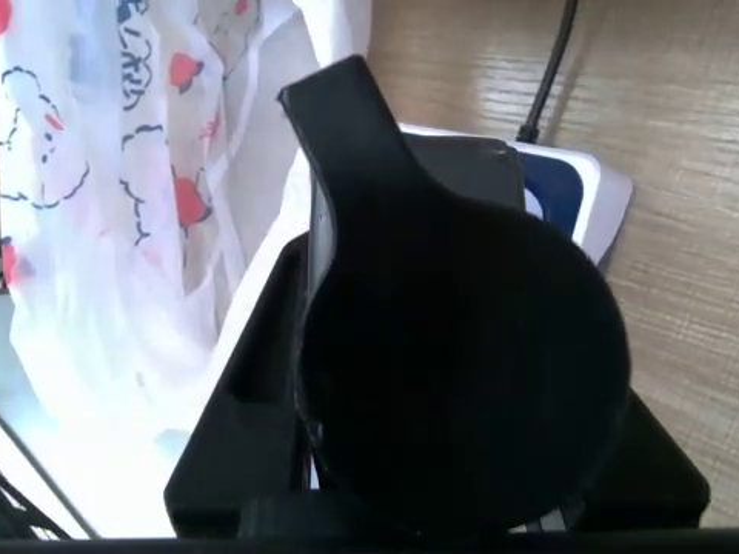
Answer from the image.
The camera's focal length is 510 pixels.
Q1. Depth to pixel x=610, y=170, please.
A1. 19.3 cm

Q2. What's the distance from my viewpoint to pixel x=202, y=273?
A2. 33.1 cm

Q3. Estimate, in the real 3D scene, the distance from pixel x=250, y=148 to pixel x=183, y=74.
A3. 7.8 cm

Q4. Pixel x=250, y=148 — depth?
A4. 32.0 cm

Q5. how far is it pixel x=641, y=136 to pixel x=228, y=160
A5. 24.1 cm

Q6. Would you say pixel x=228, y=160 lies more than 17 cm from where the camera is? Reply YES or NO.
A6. YES

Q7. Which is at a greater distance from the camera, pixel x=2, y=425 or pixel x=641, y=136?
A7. Pixel x=2, y=425

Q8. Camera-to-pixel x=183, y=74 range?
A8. 33.9 cm

